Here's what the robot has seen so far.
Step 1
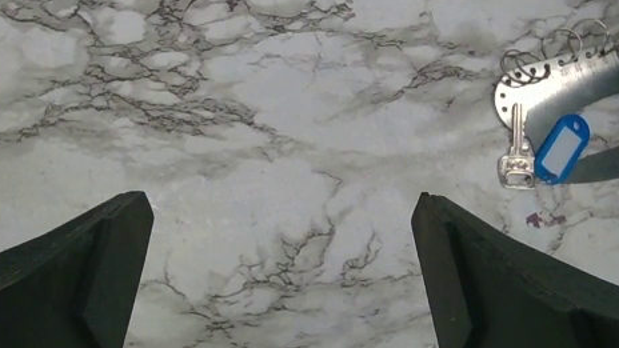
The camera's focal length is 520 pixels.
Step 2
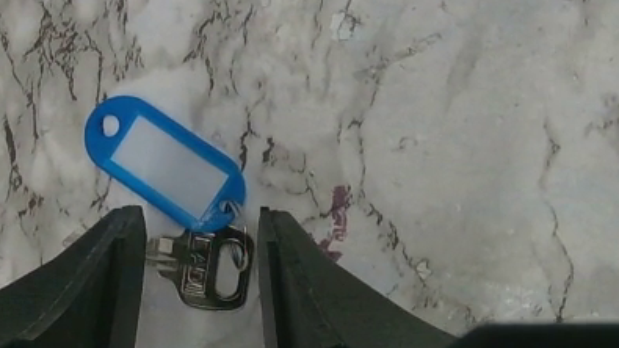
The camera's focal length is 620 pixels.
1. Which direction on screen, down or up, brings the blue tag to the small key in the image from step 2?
Down
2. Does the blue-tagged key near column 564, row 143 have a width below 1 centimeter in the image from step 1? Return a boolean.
False
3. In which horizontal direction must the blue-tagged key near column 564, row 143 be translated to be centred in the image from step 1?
Left
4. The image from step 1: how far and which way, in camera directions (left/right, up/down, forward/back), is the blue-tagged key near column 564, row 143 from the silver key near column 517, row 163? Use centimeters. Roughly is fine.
3 centimeters to the right, 1 centimeter up, 0 centimeters forward
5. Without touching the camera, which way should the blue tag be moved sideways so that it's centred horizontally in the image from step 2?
Right
